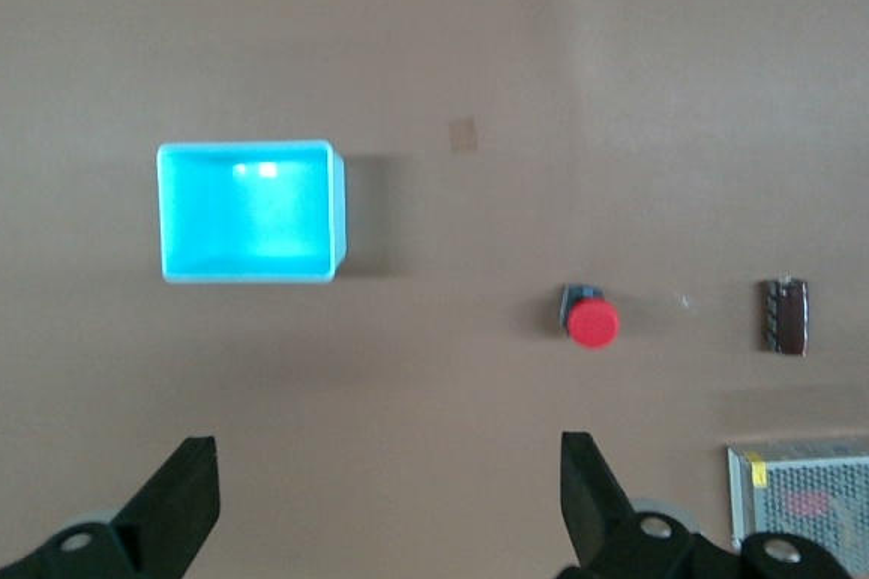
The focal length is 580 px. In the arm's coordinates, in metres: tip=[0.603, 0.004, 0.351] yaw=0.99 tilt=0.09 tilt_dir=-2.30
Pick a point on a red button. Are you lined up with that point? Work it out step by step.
Red button: pixel (593, 318)
Going straight down, the gripper lands at: (456, 267)
Offset right in the image ≈ 0.108 m
Offset up in the image ≈ -0.030 m
Image right, in the arm's axes = (cos(yaw), sin(yaw)) = (cos(0.99), sin(0.99)) = (0.549, 0.836)
Image up, in the arm's axes = (-sin(yaw), cos(yaw)) = (-0.836, 0.549)
Move = offset right × image right + offset up × image up = 0.108 × (0.549, 0.836) + (-0.030) × (-0.836, 0.549) = (0.084, 0.074) m
New position = tip + move = (0.603, 0.004) + (0.084, 0.074) = (0.687, 0.078) m
Distance to move = √(0.084² + 0.074²) = 0.112 m
Lined up (within 0.02 m)? 0.112 ≥ 0.02, so no
